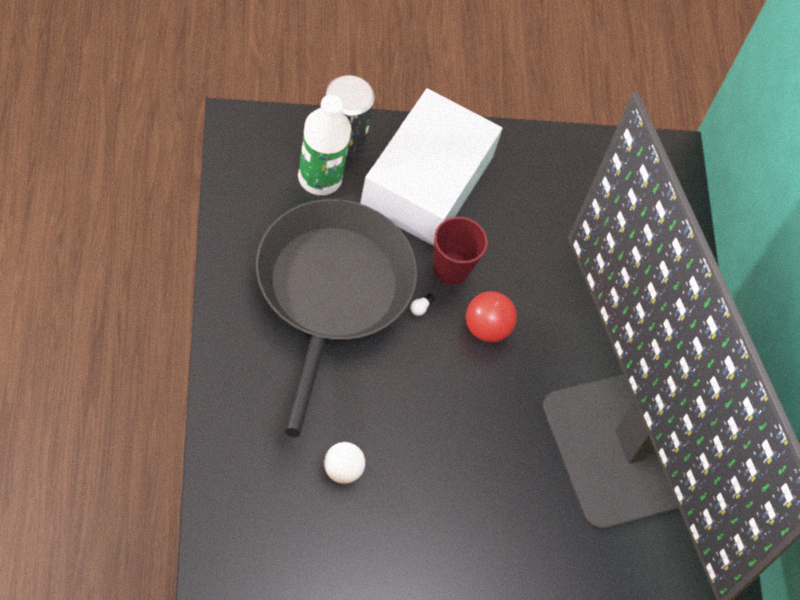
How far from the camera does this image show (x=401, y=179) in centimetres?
228.0

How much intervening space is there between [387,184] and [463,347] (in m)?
0.271

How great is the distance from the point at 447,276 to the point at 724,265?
0.443 m

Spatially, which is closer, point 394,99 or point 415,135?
point 415,135

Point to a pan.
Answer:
(333,278)

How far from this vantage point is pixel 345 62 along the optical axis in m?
3.386

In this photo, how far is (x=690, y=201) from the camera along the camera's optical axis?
2435 mm

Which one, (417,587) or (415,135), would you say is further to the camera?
(415,135)

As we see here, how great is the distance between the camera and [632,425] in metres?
2.141

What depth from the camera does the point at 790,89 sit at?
212.0 cm

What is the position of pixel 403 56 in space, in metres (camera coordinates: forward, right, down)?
(3.416, 0.008, -0.552)

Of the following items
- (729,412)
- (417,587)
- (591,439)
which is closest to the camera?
(729,412)

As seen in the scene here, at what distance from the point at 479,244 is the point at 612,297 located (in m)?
0.261

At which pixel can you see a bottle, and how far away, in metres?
[324, 148], 2.236 metres

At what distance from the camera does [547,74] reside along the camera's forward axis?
11.307 feet

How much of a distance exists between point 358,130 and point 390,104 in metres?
1.020

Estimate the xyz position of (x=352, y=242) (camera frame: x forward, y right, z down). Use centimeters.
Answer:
(230.8, -7.3, -8.8)

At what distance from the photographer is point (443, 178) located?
90.21 inches

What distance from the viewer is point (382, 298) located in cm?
226.8
